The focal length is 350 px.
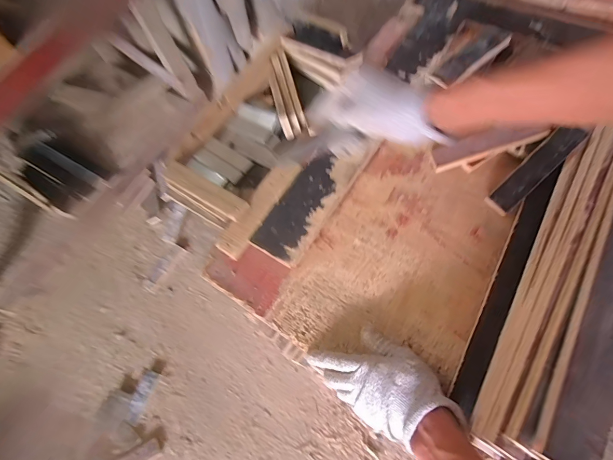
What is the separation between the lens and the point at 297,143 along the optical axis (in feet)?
2.17

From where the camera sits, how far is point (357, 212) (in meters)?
0.57

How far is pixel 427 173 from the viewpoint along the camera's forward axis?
569mm

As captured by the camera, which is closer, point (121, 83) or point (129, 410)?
point (129, 410)

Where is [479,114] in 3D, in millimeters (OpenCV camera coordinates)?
(165, -110, 330)

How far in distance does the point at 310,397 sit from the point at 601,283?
34.54 inches

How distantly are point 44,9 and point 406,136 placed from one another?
1158 millimetres

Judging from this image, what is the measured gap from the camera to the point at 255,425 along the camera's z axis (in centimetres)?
106.3

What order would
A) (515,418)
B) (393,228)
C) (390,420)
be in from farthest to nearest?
(393,228) → (390,420) → (515,418)

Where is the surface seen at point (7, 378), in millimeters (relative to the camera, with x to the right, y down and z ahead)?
(-1031, 510, 1194)

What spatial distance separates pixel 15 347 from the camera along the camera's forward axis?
4.035 feet

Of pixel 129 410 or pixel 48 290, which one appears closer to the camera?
pixel 129 410

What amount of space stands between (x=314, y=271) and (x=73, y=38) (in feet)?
3.51

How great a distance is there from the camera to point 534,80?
293mm

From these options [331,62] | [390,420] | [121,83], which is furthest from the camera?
[121,83]

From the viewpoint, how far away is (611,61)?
0.863 feet

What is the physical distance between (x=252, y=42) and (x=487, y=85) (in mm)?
1057

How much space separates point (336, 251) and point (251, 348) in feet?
2.47

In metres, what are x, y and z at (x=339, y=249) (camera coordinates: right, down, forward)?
(0.052, 0.031, 0.542)

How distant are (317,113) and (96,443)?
4.011 feet

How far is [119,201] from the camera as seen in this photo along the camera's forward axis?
1.35 m

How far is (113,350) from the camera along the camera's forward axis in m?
1.20
